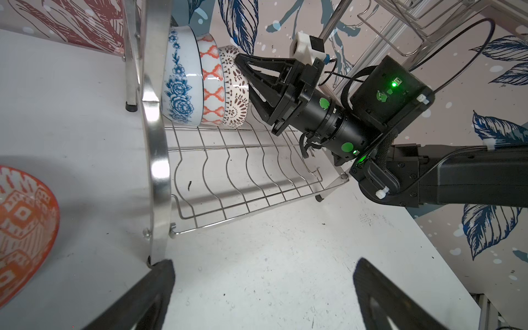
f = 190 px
(1) What's the straight-line gap from fingertip to the blue-floral bowl at pixel [180, 80], in m? No need to be exact.
Solution: about 0.20 metres
(2) What side-to-side motion aligns the claw with the dish rack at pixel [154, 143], in m? No need to be exact.
Solution: 0.07 metres to the left
(3) Compute the x-y correction (tool frame, no approach) needed to point the gripper at the orange-latticed bowl at pixel [212, 85]. Report lengths in m. No need to be exact.
Solution: 0.06 metres to the left, then 0.06 metres up
(4) If the end effector should aim straight at the dotted bowl at pixel [235, 96], what in-plane move is needed, in m? No need to be exact.
Solution: 0.03 metres to the left, then 0.05 metres up
(5) How far away does the dish rack sit from the point where this was shot, in m? No need to be exact.
Solution: about 0.12 metres
